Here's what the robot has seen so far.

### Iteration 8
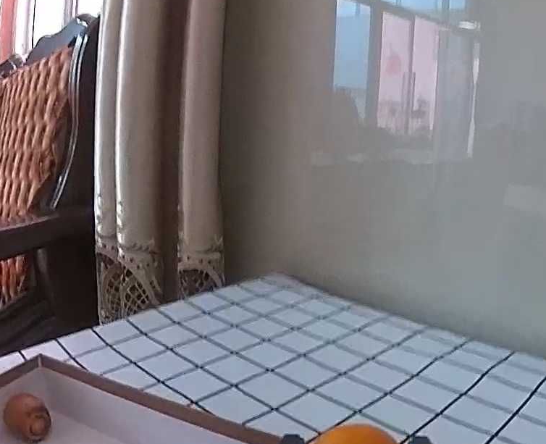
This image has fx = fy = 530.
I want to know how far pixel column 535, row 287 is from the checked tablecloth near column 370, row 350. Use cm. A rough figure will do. 17 centimeters
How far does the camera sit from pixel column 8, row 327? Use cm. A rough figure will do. 79 centimeters
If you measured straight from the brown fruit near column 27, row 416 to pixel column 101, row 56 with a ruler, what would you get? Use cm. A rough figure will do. 53 centimeters
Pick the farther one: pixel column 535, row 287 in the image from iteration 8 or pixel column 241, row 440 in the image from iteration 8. pixel column 535, row 287 in the image from iteration 8

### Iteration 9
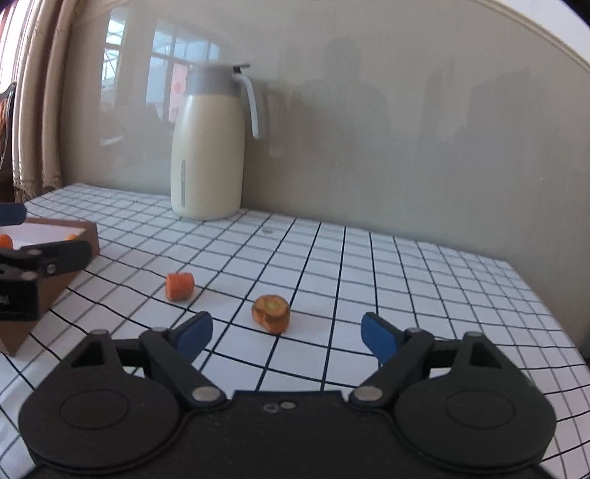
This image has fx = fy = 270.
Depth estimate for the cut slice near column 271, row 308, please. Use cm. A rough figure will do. 24 centimeters
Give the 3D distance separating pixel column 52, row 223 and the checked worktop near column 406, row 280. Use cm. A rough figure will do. 52 centimeters
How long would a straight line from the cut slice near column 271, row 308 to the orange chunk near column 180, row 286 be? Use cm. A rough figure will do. 9 centimeters
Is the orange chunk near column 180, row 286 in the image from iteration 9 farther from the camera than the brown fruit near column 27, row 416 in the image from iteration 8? no

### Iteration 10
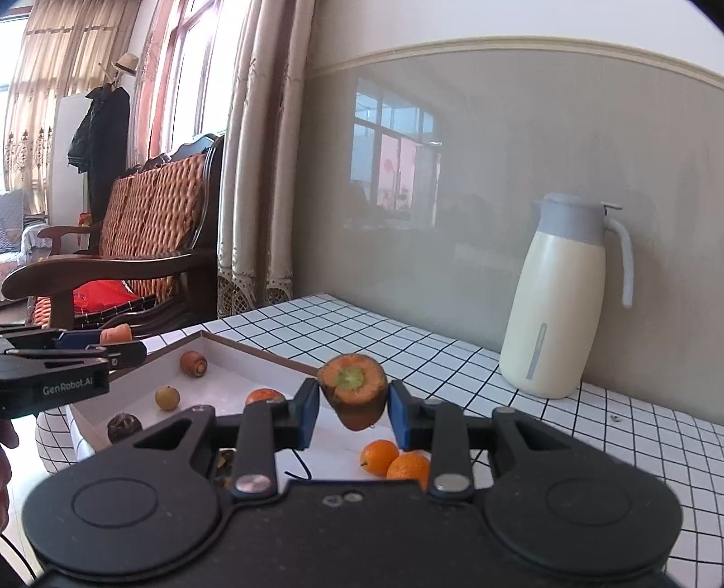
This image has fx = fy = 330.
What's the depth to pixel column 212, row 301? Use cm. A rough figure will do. 85 centimeters
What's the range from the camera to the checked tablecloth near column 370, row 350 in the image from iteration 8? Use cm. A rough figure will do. 47 centimeters
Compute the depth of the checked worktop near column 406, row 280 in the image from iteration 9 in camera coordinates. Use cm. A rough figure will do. 35 centimeters
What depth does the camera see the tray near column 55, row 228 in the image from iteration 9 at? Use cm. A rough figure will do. 29 centimeters
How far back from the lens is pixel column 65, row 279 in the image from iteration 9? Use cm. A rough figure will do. 24 centimeters
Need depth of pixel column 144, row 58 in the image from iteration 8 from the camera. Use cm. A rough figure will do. 67 centimeters
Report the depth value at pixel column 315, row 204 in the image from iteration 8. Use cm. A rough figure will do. 66 centimeters
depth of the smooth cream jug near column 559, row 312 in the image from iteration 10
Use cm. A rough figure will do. 37 centimeters
